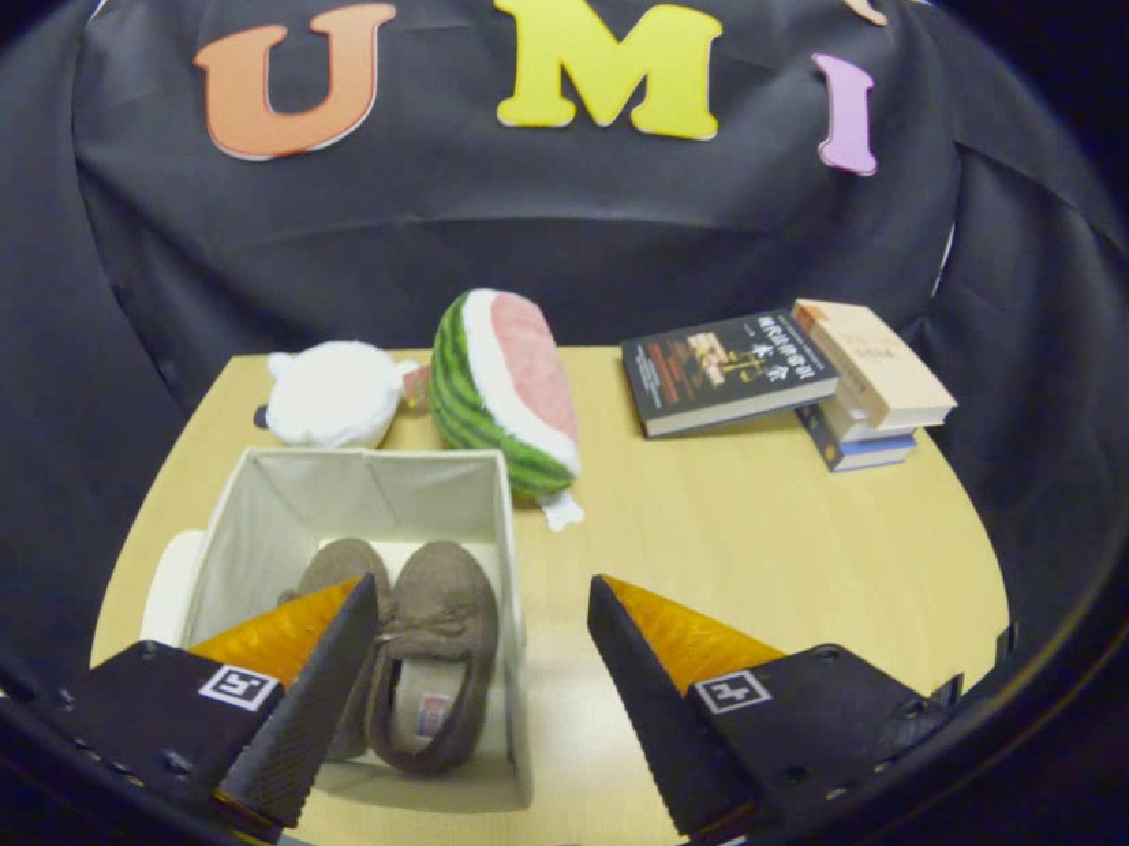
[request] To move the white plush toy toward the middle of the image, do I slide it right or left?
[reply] Right
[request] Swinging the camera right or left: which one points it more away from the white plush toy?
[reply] Right
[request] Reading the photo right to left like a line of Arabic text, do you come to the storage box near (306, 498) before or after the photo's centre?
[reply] After
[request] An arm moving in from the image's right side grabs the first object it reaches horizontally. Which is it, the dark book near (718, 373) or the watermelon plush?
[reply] The dark book
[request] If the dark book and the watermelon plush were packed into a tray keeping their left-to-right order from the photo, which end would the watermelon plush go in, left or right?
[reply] Left
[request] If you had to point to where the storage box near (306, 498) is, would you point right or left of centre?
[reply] Left
